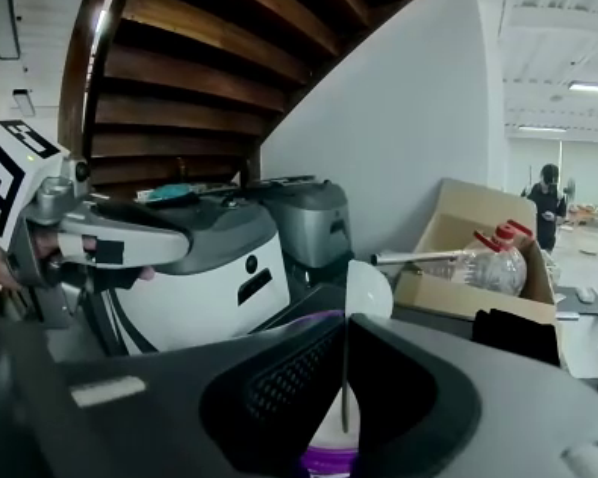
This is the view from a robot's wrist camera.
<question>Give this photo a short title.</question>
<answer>Robot gripper beneath wooden stairs</answer>
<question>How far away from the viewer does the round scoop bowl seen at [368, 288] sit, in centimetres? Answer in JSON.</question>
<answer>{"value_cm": 12.4}</answer>
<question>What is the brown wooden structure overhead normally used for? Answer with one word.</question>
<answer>Climbing</answer>
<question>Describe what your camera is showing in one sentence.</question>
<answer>Dark gripper fingers are in front of a white and purple object, with grey and white cases under a wooden staircase, a cardboard box holding clear plastic bottles, and a person in dark clothes in the background.</answer>
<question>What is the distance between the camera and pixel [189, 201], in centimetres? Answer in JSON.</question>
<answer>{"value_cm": 65.0}</answer>
